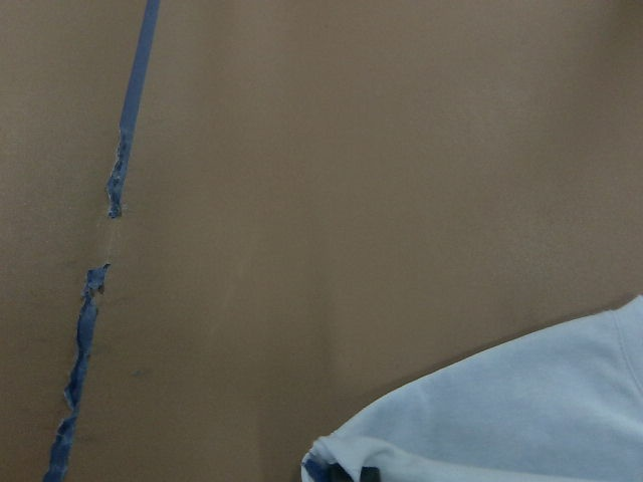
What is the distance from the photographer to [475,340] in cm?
23.0

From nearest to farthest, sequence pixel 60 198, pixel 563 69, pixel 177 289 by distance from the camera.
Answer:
pixel 177 289, pixel 60 198, pixel 563 69

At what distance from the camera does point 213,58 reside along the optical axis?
304 mm

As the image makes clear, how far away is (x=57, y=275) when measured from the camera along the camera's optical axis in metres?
0.25

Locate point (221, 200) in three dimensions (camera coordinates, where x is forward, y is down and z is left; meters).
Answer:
(0.265, -0.025, 0.057)

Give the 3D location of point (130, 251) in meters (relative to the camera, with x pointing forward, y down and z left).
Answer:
(0.255, 0.004, 0.104)

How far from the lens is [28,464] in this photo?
0.705ft

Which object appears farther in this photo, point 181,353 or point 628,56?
point 628,56

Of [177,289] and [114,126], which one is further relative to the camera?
[114,126]

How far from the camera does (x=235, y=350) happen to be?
23.2cm

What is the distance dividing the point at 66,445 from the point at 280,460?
101 mm

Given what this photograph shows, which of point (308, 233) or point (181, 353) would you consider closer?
point (181, 353)

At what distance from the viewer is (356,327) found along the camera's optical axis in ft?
0.77

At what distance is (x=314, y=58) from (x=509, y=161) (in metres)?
0.14

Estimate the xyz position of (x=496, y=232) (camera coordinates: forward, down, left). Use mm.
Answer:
(253, -6, -94)

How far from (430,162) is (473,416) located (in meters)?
0.14

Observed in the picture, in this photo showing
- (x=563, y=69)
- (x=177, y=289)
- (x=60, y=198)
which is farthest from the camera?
(x=563, y=69)

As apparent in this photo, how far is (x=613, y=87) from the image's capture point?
287mm

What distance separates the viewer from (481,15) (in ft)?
1.03

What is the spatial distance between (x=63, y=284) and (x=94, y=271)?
0.056 ft

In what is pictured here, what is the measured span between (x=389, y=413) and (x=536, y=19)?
0.887ft

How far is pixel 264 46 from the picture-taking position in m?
0.31

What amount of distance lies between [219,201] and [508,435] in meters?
0.19
